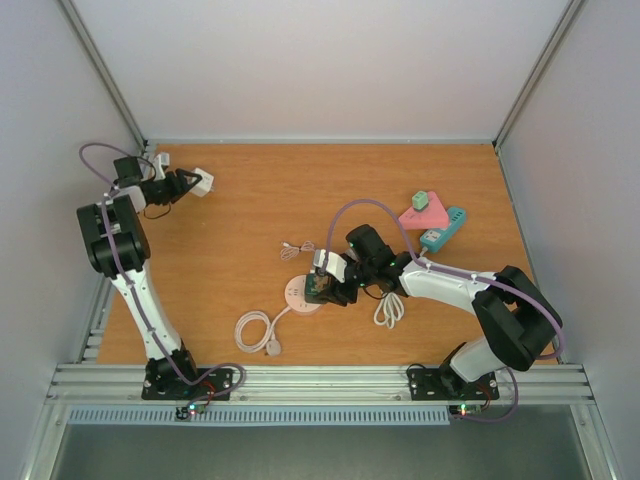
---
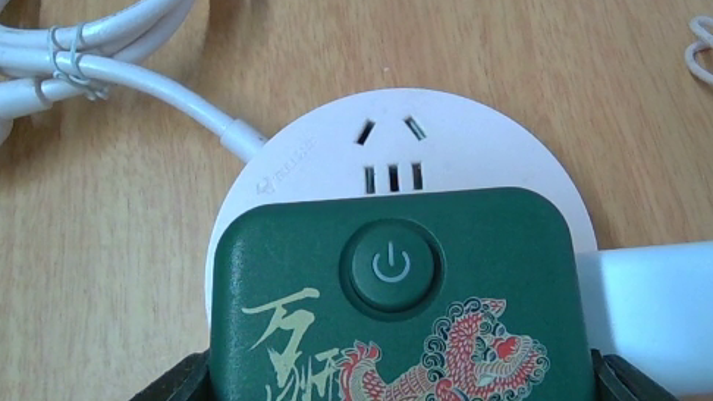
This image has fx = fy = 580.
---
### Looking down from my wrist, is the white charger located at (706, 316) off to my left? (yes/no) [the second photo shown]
No

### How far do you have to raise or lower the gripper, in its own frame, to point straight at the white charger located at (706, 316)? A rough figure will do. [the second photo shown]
Up: 1 cm

